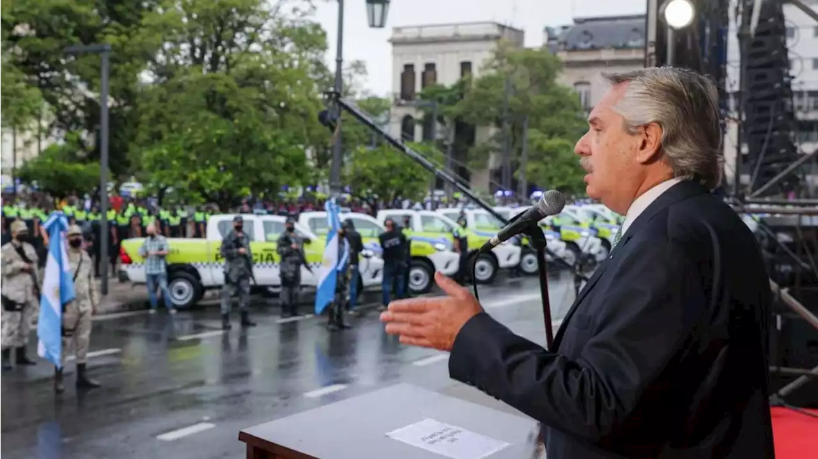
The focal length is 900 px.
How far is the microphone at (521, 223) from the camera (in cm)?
243.0
